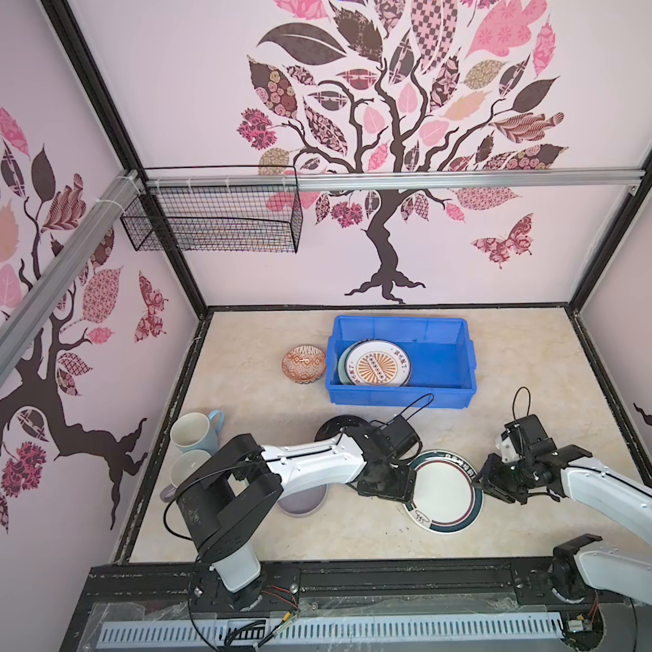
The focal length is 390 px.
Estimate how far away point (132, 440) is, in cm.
93.4
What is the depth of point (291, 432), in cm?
93.0
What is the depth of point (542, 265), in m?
1.189
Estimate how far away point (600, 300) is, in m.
1.186
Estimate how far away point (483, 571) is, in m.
0.780
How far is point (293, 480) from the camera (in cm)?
49.6
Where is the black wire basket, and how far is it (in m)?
(165, 218), 0.994 m
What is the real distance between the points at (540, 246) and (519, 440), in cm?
65.8
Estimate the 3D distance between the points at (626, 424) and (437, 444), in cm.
51.9
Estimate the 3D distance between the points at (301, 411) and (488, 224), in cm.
70.5
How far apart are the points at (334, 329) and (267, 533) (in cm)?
50.5
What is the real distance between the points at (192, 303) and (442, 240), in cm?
77.5
